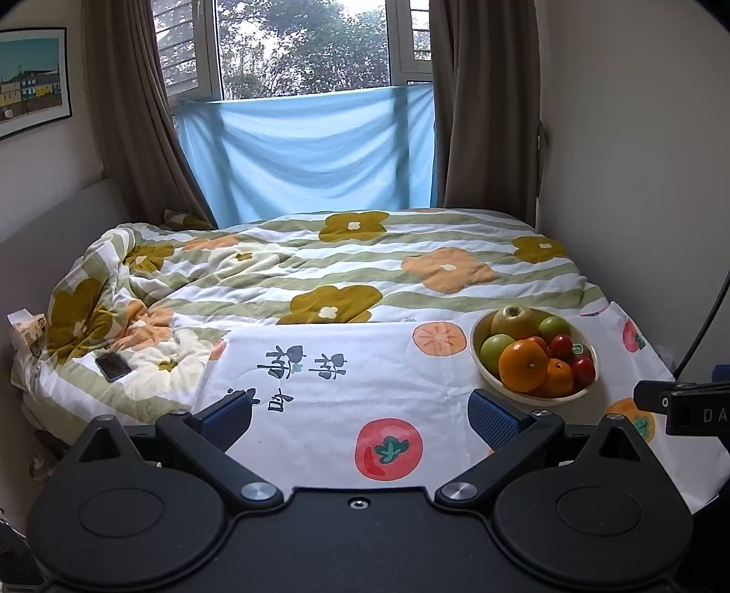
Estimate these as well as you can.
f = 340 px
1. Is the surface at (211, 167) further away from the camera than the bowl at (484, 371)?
yes
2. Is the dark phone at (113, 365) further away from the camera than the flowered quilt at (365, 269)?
no
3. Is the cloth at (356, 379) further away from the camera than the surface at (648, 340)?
no
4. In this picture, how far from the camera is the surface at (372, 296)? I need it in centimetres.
94.2 cm, roughly.
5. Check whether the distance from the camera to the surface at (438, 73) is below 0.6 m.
no
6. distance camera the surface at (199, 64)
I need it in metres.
Somewhere near 1.228 m.
